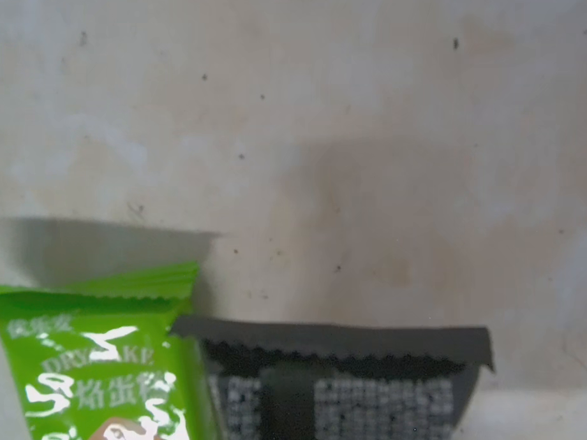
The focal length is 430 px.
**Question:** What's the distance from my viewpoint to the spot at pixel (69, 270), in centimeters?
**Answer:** 11.9 centimeters

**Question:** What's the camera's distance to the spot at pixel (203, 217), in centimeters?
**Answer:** 10.9 centimeters

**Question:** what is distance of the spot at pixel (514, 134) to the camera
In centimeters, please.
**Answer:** 9.2 centimeters

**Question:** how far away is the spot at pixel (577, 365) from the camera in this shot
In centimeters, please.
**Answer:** 10.1 centimeters

